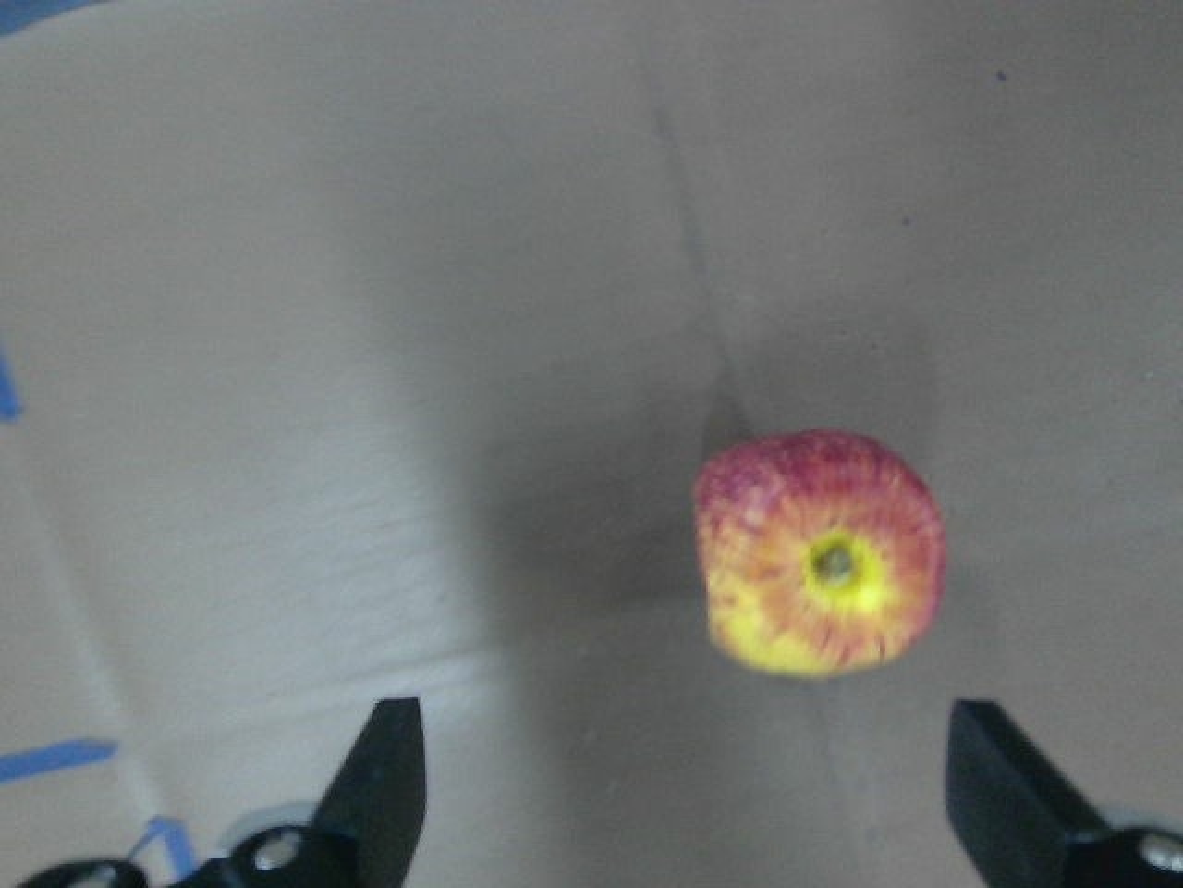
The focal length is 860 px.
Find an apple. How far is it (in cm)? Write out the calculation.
Location: (819, 528)
Opposite edges: (700, 571), (943, 534)
Size in the image = sqrt((943 - 700)**2 + (571 - 534)**2) = 246 px
True size ~ 6.7 cm
Distance = focal length * true size / size in the image = 860 * 6.7 / 246 = 23.4 cm
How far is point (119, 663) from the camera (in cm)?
30.8
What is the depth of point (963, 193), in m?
0.280
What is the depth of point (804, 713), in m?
0.304
